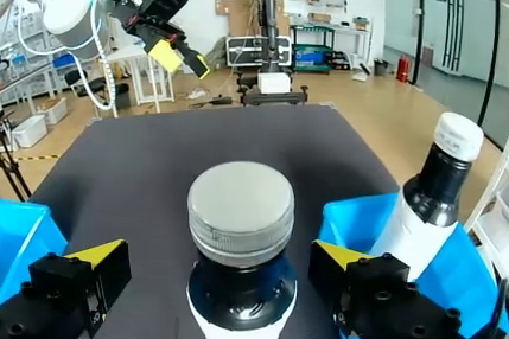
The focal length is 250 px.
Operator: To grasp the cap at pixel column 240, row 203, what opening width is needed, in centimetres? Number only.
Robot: 3.6
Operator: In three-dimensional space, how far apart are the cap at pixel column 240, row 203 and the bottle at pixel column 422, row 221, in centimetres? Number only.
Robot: 15.4
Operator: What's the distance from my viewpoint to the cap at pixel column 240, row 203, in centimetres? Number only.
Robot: 8.5
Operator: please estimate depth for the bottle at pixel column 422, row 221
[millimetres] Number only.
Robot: 142
